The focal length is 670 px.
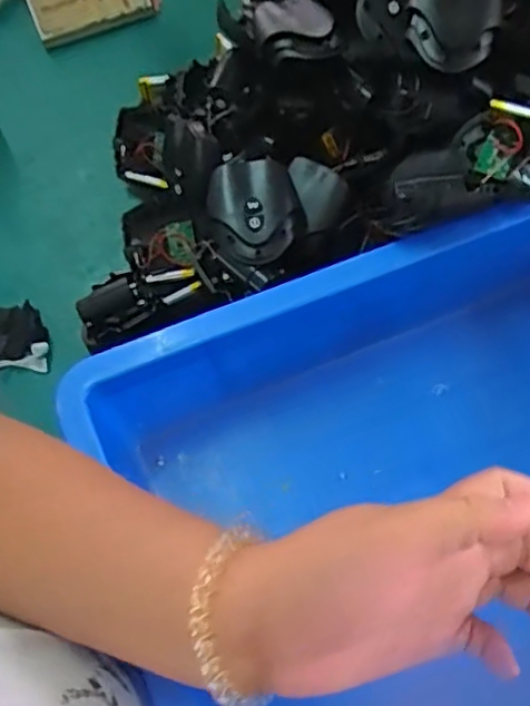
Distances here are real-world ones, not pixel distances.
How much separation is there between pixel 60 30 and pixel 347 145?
27.7 cm

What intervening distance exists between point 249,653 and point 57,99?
1.635 feet

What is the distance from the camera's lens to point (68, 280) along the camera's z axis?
0.493m

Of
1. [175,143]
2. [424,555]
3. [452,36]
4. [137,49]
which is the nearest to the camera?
[424,555]

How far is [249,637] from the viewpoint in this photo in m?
0.214

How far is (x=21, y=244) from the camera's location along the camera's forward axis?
521mm

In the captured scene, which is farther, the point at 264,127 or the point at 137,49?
the point at 137,49

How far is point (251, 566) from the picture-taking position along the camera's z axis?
0.733 feet

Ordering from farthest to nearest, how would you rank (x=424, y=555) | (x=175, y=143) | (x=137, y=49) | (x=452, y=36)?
1. (x=137, y=49)
2. (x=175, y=143)
3. (x=452, y=36)
4. (x=424, y=555)

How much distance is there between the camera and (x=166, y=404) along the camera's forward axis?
0.403 metres

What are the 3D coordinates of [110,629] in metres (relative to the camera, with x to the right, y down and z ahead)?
(-0.060, 0.108, 0.251)

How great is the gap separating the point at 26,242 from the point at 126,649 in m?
0.348

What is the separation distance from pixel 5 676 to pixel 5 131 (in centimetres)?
45.6

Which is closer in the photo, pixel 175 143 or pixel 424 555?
pixel 424 555

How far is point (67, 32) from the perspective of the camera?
0.589 m

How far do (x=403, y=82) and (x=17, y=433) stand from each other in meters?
0.285

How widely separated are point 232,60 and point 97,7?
19.3 centimetres

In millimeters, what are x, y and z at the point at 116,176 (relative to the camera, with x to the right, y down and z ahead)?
(-103, -120, 521)

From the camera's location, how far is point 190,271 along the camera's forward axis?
427 mm

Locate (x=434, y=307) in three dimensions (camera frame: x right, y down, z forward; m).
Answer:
(0.110, -0.027, 0.432)

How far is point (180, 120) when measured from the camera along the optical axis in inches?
17.97

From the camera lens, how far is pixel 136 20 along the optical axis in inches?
23.60

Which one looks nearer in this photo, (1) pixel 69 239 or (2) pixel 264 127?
(2) pixel 264 127
